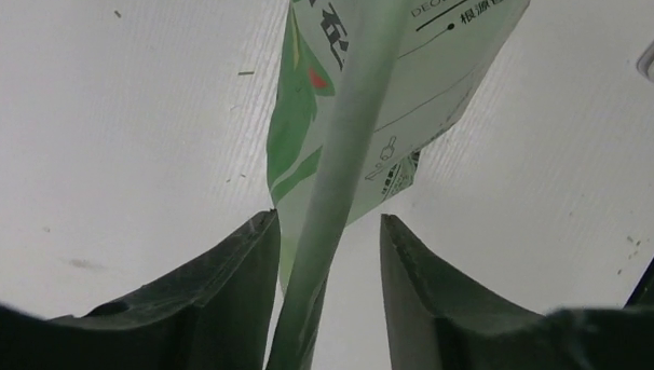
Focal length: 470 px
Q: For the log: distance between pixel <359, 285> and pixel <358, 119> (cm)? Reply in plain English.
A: Pixel <358, 119> lies at a distance from pixel <359, 285> of about 29.0 cm.
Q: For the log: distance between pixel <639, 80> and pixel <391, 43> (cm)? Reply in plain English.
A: Measured in 3D, the distance from pixel <639, 80> to pixel <391, 43> is 30.5 cm.
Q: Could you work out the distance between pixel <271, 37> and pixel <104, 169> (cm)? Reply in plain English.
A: The vector from pixel <271, 37> to pixel <104, 169> has a length of 15.9 cm.
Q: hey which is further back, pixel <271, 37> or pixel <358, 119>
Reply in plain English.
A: Between pixel <271, 37> and pixel <358, 119>, the more distant from the lens is pixel <271, 37>.
